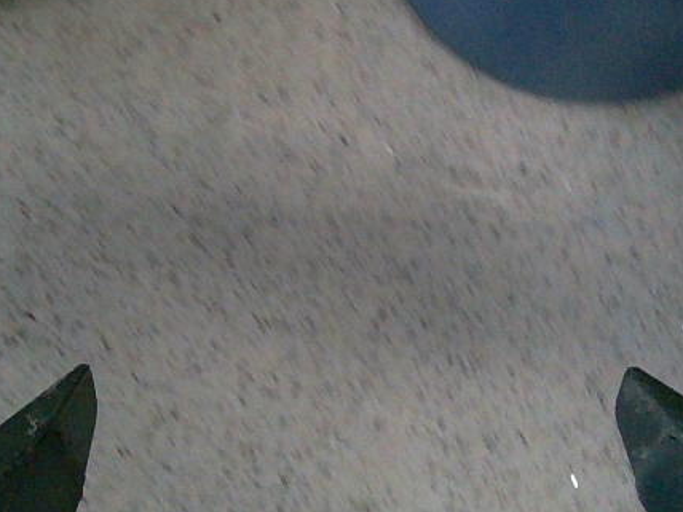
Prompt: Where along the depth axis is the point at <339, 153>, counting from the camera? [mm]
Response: Roughly 233 mm.

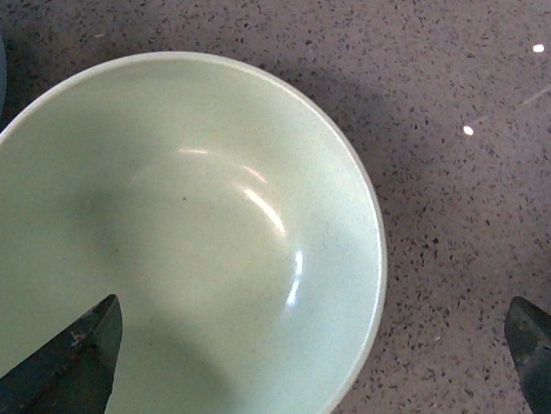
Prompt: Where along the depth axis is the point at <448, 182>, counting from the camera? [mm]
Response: Roughly 213 mm.

